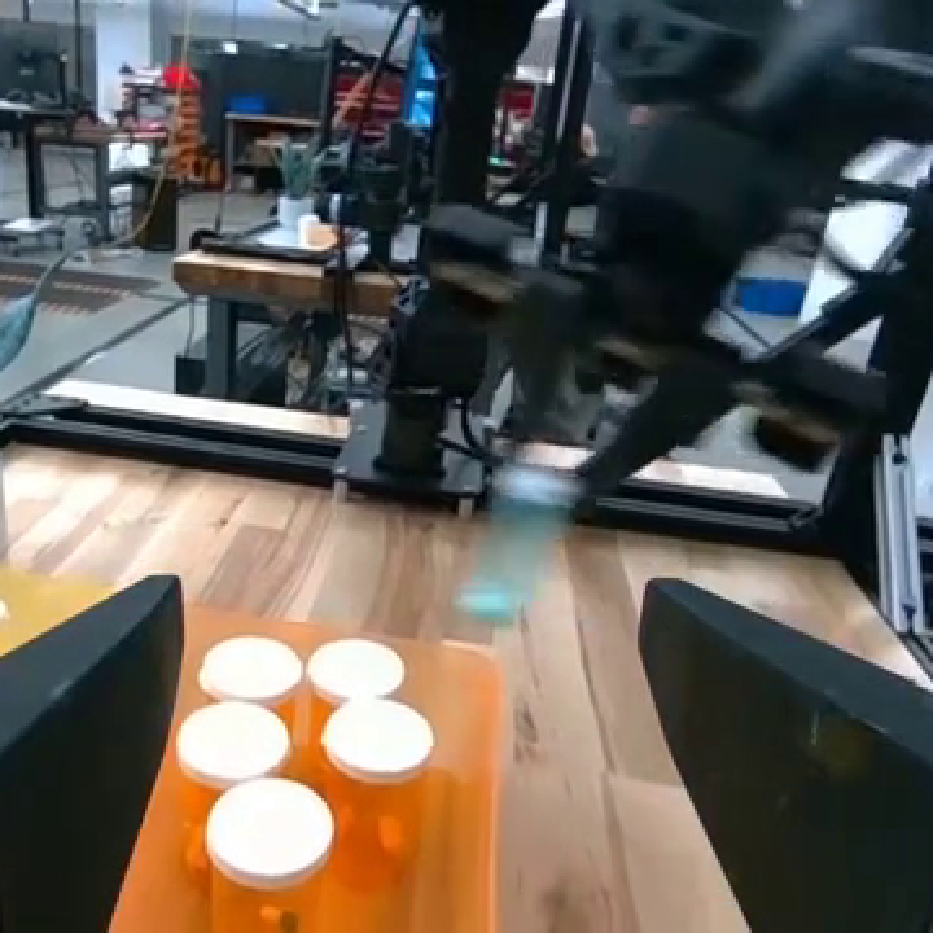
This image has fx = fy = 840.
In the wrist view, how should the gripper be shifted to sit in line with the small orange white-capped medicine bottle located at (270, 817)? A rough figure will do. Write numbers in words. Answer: four centimetres left, seventeen centimetres down
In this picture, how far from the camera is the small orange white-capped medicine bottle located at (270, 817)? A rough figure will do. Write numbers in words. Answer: thirty-one centimetres
